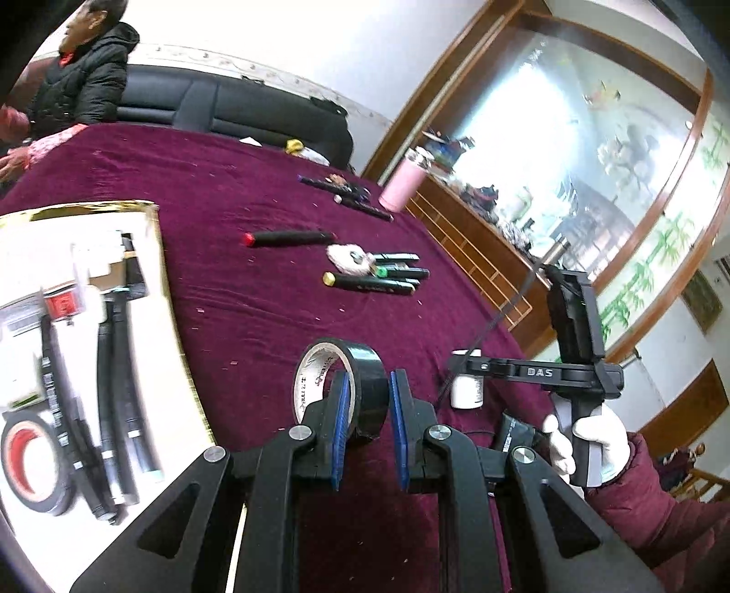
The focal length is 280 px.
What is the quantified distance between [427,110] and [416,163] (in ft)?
3.795

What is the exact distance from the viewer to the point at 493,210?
116.8cm

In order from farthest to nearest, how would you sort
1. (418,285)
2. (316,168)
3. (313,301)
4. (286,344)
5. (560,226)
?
(560,226) > (316,168) > (418,285) > (313,301) > (286,344)

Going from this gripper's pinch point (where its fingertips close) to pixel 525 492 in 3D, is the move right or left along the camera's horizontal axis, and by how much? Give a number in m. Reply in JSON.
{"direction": "right", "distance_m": 0.040}

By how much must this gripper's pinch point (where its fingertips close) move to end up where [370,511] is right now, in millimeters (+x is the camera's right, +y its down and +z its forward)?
(4, 111, 33)

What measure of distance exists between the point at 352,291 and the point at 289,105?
4.551ft

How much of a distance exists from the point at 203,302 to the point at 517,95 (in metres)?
1.687

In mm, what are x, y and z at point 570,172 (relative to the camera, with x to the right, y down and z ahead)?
(907, -601, 880)

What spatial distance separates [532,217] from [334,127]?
1.167 m

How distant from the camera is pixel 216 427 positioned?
0.504 feet

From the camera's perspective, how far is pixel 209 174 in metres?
0.364

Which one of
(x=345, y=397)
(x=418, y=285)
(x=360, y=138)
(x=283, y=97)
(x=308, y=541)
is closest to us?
(x=345, y=397)

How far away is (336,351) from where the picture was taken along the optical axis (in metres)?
0.131

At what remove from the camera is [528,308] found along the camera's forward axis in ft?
3.148

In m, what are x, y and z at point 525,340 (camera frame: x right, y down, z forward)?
(0.644, 0.130, 0.992)

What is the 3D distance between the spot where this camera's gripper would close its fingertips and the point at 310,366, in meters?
0.037

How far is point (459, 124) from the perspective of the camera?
130.6 centimetres

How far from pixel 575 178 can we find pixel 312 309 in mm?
1266

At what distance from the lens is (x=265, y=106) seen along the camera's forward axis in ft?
3.561

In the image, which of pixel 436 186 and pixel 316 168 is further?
pixel 436 186

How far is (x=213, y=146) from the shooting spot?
0.445 meters

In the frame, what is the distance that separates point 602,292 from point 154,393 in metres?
1.199

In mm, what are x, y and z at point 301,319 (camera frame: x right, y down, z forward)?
(-62, 11, 267)

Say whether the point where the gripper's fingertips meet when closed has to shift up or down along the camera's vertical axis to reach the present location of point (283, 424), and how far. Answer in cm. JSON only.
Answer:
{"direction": "down", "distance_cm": 4.9}

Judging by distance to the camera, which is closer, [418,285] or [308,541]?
[308,541]

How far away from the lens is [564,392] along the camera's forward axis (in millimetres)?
210
